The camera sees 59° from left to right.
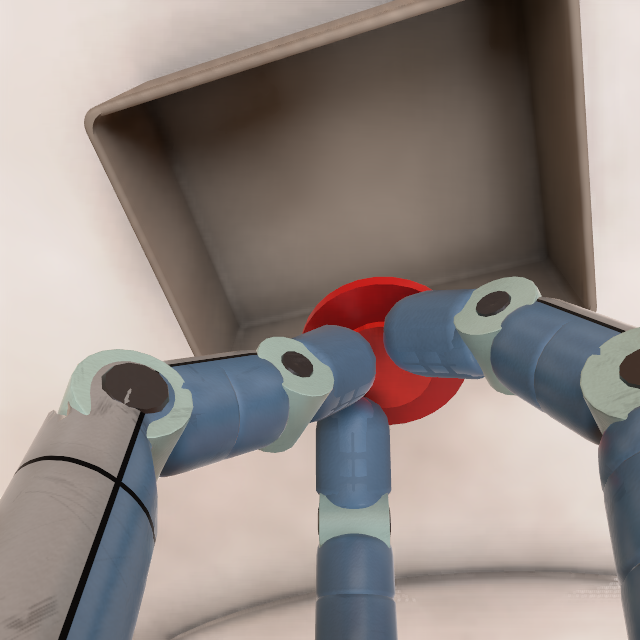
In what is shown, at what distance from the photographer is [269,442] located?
10.1 centimetres

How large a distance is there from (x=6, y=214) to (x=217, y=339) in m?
0.106

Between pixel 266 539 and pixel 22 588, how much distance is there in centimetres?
30.1

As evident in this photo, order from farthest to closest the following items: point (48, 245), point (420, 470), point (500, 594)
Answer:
point (500, 594) → point (420, 470) → point (48, 245)

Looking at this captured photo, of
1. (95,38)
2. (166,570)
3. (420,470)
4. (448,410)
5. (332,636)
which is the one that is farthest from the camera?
(166,570)

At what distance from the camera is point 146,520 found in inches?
2.71

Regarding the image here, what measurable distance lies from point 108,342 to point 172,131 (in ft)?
0.355

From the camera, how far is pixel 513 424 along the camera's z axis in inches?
11.13

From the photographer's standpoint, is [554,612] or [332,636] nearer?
[332,636]

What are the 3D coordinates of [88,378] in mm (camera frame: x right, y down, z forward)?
(-32, 8, 79)

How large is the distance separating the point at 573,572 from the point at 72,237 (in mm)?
330

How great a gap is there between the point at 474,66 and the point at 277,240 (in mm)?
98

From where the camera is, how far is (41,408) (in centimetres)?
29.4

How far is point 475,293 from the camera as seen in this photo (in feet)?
0.363

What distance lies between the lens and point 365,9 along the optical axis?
19.4 centimetres

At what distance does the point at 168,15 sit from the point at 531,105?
13.1 cm

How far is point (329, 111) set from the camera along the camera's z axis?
208 mm

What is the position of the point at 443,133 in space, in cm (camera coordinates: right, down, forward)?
(4.6, -6.9, 21.0)

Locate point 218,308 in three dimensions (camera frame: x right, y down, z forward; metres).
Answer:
(-0.042, -0.005, 0.235)

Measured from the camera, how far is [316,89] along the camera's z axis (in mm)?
205

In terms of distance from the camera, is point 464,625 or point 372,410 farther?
point 464,625

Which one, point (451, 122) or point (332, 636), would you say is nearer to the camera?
point (332, 636)

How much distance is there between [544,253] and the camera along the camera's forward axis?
231 mm
